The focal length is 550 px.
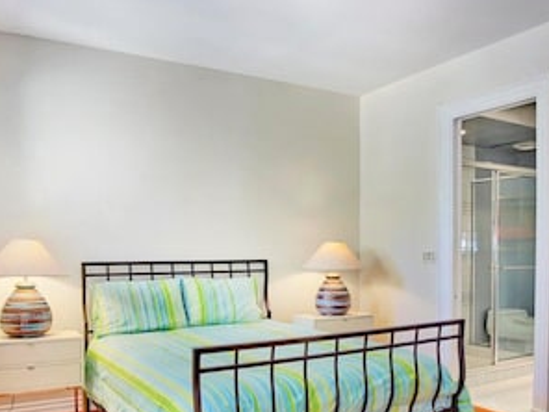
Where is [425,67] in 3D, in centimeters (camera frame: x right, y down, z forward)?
(125, -113, 462)

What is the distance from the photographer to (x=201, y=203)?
4.57 metres

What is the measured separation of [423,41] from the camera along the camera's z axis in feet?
13.3

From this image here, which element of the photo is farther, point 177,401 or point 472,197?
point 472,197

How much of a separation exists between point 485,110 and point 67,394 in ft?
12.1

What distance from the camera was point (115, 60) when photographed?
4283mm

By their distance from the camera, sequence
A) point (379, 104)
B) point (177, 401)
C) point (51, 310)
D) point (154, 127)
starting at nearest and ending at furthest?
1. point (177, 401)
2. point (51, 310)
3. point (154, 127)
4. point (379, 104)

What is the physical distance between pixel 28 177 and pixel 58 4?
1181 mm

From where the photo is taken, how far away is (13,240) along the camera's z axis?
12.3 feet

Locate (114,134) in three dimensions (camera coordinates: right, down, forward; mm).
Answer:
(-1202, -528, 4245)

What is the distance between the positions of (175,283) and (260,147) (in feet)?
4.93

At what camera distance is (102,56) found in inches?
167

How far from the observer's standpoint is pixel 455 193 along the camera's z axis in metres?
4.43

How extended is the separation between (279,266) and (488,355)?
218 cm

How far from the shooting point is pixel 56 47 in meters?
4.08

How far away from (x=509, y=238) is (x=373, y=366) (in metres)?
3.17

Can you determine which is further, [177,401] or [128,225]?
[128,225]

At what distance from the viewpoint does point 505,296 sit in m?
5.31

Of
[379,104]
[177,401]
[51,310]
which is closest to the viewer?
[177,401]

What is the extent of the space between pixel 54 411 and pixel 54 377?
752 mm

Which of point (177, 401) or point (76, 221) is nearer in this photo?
point (177, 401)

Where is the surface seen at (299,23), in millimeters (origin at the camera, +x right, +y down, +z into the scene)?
(172, -1205, 3755)

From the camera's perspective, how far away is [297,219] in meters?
5.05
